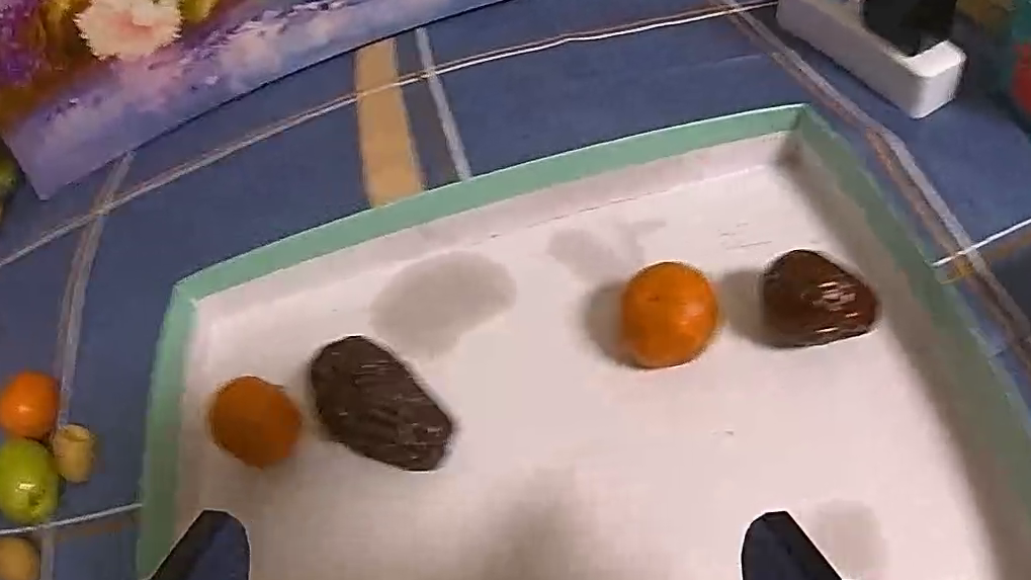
Q: Keeping the camera still, which direction would the orange seen at [671, 308] have to move to be centred left-to-right in the image? Answer left or right.
A: left
Q: How far should the white power strip seen at [823, 6] move left/right, up/down and forward/back, in the camera's frame, to reach where the orange seen at [671, 308] is? No need to be exact.
A: left by 131 mm, then down by 180 mm, then back by 86 mm
Q: Would you say the orange seen at [671, 308] is narrower than 70 mm? (yes/no)
A: yes
